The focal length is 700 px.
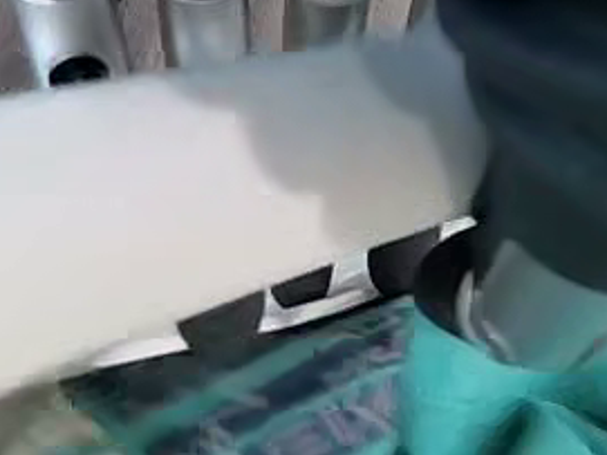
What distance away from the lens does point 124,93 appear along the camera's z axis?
0.079 meters

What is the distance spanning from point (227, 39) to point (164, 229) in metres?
0.066

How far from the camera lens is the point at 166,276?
79mm

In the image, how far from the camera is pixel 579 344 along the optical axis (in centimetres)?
10.2

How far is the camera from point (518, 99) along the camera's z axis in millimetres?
73

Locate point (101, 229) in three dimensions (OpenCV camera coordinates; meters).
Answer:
(-0.021, 0.000, 0.073)

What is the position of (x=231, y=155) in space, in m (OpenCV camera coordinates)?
(-0.008, -0.008, 0.080)

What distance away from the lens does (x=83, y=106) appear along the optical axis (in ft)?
0.251

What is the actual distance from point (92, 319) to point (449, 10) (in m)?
0.050

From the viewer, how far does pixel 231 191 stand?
0.264 ft

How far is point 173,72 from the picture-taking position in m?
0.083

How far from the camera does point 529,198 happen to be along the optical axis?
82mm

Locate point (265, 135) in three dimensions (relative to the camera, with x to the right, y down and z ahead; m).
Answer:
(-0.005, -0.011, 0.082)

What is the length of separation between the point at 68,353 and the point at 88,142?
0.076 ft

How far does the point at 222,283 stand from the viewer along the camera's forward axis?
8.4 cm

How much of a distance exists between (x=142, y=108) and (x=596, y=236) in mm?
53
